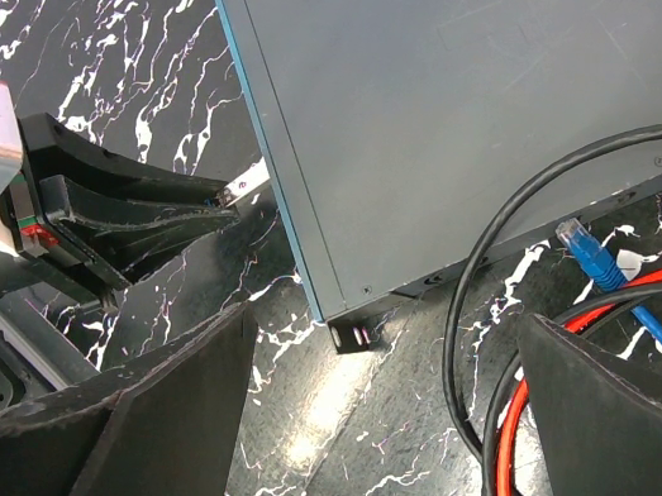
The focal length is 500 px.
what sideways move puts the gripper in line with the blue connector at pixel (x=594, y=258)? Report lengths in millimetres. Use signs: + is right.
+102

How far ahead, along the approach direction, is the blue connector at pixel (x=594, y=258) from the gripper fingers? Report lengths in millimetres.
73

